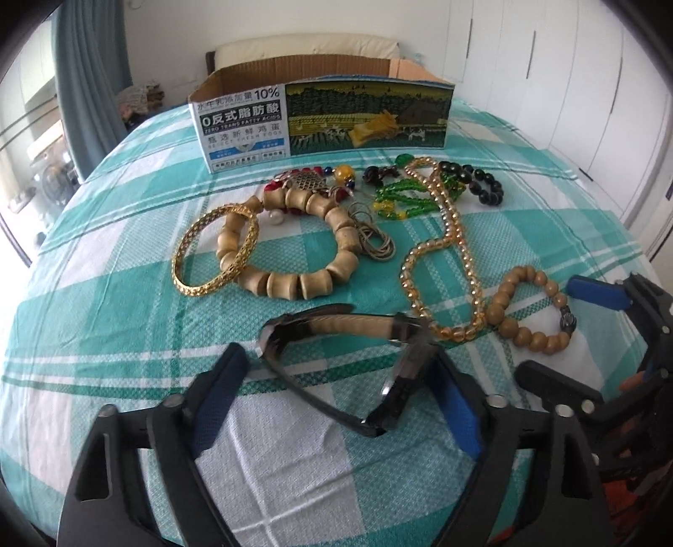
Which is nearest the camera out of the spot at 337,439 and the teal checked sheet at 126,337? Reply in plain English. The spot at 337,439 and the teal checked sheet at 126,337 differ in depth, and the closer of them is the spot at 337,439.
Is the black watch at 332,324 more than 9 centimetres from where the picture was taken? Yes.
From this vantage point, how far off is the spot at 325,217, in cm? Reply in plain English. The spot at 325,217 appears at a camera distance of 16.3 centimetres.
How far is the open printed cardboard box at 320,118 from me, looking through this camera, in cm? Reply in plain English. The depth of the open printed cardboard box at 320,118 is 21.7 centimetres.
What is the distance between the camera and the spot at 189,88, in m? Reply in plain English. The distance between the lens and the spot at 189,88 is 1.637 metres.
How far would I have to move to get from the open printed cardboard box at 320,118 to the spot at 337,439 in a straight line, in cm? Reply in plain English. The estimated distance from the spot at 337,439 to the open printed cardboard box at 320,118 is 25.5 centimetres.
